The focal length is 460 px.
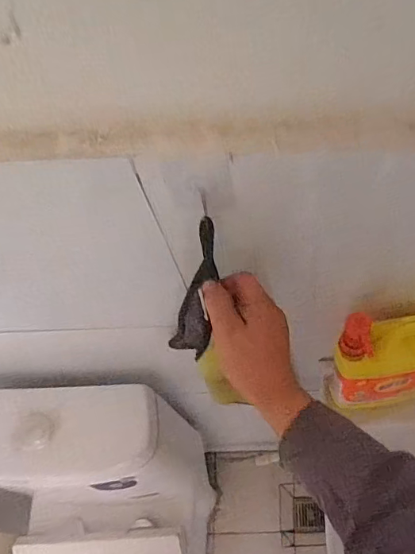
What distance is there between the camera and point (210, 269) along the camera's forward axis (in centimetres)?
45.9

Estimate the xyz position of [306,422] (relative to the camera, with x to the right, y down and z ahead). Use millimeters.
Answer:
(89, 129, 385)

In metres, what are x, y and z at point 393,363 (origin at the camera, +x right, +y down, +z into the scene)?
(0.233, 0.106, 0.536)

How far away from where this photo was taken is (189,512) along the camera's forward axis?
0.972m

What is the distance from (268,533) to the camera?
4.227ft

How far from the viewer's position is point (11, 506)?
1.008 m

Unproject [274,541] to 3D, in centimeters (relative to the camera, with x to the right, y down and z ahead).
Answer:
(20.4, 81.0, 127.7)

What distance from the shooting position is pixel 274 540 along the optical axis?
128.1cm

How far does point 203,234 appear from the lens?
0.454 meters

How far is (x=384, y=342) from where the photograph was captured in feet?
1.712

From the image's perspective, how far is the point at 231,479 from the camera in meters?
1.326

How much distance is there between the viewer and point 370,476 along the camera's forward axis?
34.1cm

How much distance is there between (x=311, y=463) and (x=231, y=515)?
112.4 centimetres
